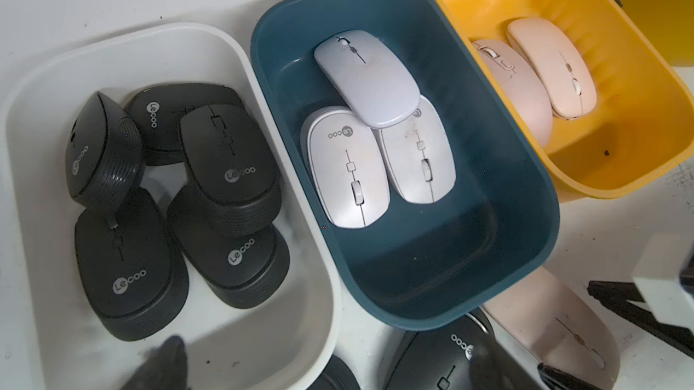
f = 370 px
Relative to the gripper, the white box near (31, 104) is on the left.
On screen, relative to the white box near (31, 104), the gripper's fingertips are lower.
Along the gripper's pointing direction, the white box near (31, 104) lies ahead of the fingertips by 0.17m.
